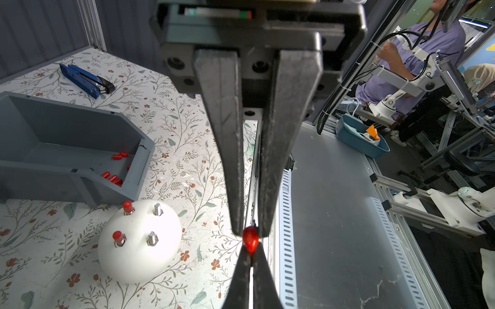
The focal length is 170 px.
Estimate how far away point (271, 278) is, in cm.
6.9
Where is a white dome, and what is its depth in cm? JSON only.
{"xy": [139, 240], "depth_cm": 24.4}
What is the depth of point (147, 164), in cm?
40.0
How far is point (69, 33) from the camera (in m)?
0.620
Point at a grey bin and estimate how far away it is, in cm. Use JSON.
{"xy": [66, 142], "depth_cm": 39.9}
